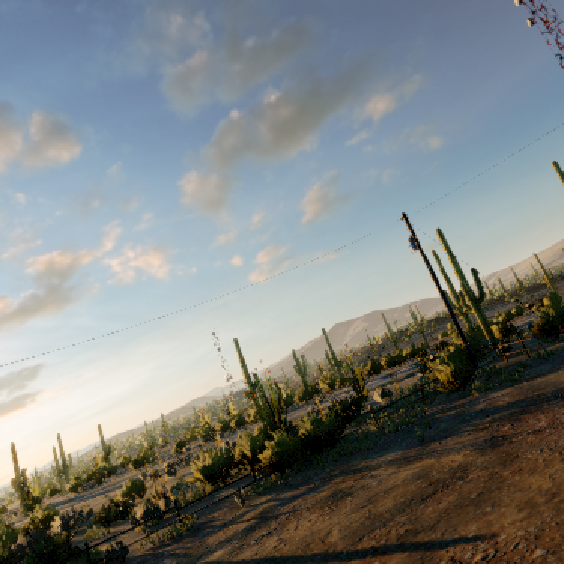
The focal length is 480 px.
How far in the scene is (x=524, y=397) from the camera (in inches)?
587

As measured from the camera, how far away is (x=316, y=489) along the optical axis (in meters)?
15.3

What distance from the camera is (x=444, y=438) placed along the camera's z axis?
14344 mm

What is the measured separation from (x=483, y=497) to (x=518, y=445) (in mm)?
2406

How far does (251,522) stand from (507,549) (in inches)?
373

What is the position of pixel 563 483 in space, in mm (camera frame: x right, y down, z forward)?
(4458, 3122, 7611)

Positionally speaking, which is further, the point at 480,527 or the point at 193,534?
the point at 193,534

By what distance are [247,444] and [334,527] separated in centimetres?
1478

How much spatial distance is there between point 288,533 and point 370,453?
17.2 ft

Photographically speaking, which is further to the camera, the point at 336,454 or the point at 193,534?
the point at 336,454

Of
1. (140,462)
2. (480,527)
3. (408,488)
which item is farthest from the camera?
(140,462)

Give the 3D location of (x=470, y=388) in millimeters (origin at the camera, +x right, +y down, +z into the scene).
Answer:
(8279, 4534, 20935)

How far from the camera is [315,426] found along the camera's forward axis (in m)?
20.3

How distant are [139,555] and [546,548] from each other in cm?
1424

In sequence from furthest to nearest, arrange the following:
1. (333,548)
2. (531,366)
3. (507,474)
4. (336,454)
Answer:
1. (531,366)
2. (336,454)
3. (333,548)
4. (507,474)

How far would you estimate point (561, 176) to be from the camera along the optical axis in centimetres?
2770

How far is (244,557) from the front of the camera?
11849mm

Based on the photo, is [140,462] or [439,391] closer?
[439,391]

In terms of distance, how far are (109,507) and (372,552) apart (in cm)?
2188

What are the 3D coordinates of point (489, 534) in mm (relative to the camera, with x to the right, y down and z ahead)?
(3032, 3566, 7196)

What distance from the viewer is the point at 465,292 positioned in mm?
31921

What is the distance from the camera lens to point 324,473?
17.2 m

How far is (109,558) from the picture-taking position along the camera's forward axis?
16.7 meters
